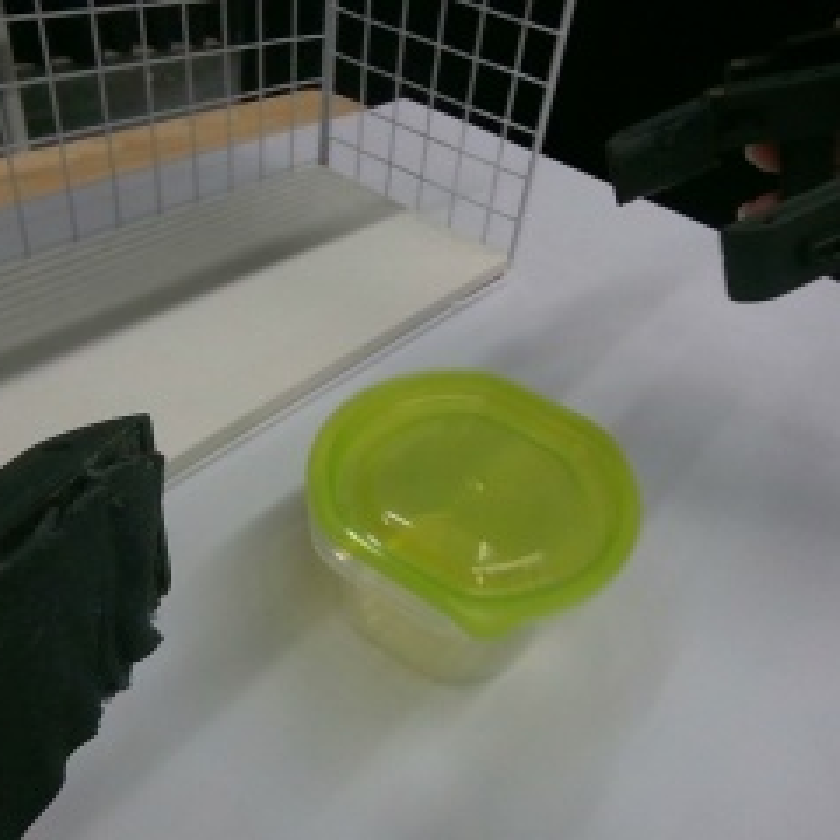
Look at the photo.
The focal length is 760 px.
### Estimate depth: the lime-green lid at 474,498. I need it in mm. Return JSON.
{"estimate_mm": 248}

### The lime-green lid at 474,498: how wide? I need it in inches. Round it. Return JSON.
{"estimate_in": 4}

